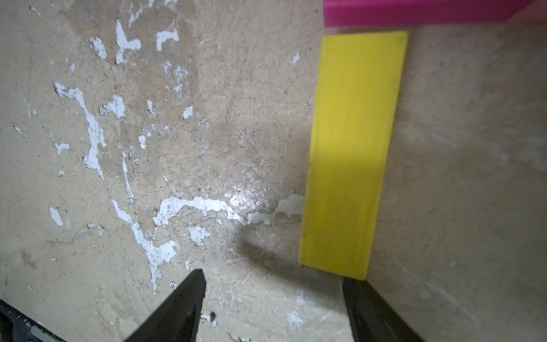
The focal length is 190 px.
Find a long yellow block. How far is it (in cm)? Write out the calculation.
Position in the image: (361, 61)
Opposite edges: (310, 143), (386, 156)
Size in pixels = √((386 − 310)² + (156 − 143)²) = 77 px
Actual size ≈ 2.8 cm
Depth = focal length × actual size / size in pixels = 190 × 2.8 / 77 = 6.9 cm
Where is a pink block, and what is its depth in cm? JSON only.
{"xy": [342, 12], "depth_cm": 7.1}
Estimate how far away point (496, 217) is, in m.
0.077
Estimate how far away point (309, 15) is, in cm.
8.5
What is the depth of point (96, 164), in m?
0.138
